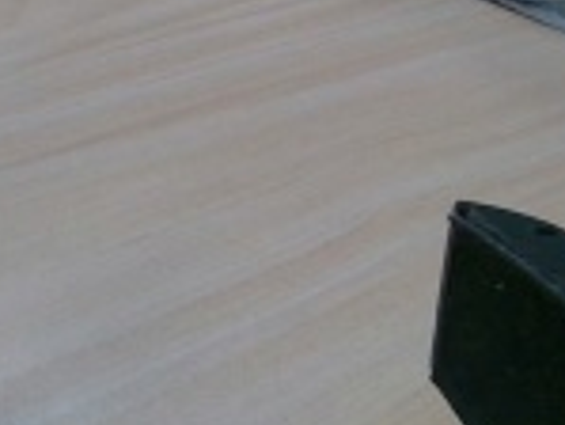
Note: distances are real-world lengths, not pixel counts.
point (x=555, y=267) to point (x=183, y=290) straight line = 105 mm
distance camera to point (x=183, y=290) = 184 mm
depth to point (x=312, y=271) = 208 mm
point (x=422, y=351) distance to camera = 210 mm
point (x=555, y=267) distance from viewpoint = 92 mm
